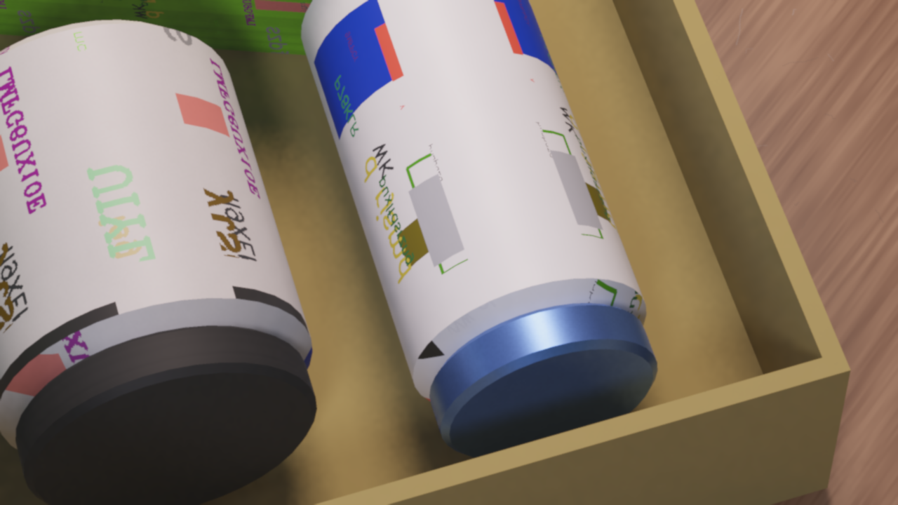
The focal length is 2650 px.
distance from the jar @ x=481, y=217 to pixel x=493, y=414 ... 5 centimeters
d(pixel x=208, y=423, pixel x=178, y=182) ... 7 centimeters
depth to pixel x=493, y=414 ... 73 centimeters
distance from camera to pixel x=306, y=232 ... 81 centimeters
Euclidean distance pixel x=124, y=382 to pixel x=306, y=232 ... 13 centimeters
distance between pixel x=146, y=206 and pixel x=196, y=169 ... 2 centimeters
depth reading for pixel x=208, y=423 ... 72 centimeters
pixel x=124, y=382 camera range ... 69 centimeters
